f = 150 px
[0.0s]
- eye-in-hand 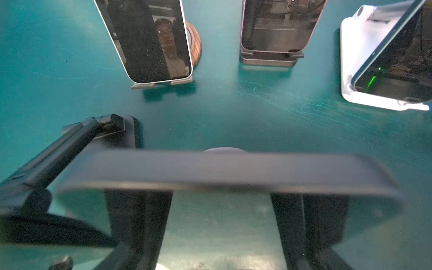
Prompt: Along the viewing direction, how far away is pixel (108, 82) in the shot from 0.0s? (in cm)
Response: About 20 cm.

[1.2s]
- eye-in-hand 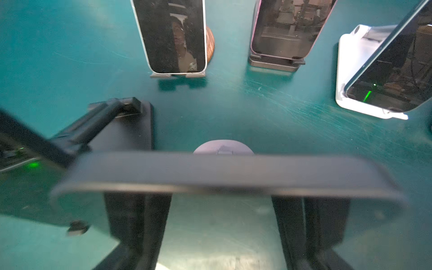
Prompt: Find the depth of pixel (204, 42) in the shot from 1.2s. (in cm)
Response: About 18 cm.

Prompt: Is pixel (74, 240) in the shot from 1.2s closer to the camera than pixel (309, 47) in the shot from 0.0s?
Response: Yes.

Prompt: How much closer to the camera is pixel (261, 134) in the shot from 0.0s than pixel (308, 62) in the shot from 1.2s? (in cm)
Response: 5 cm.

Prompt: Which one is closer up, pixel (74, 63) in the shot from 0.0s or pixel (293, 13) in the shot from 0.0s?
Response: Pixel (293, 13) in the shot from 0.0s.

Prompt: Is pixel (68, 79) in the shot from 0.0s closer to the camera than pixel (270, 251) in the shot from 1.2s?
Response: No.

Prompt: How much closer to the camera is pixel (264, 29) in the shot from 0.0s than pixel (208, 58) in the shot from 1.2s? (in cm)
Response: 6 cm.

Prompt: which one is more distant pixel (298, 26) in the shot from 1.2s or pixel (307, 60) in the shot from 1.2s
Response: Pixel (307, 60) in the shot from 1.2s.

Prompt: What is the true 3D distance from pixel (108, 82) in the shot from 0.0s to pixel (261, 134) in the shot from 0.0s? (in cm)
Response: About 20 cm.

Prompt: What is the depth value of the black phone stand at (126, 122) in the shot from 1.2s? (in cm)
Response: About 19 cm.

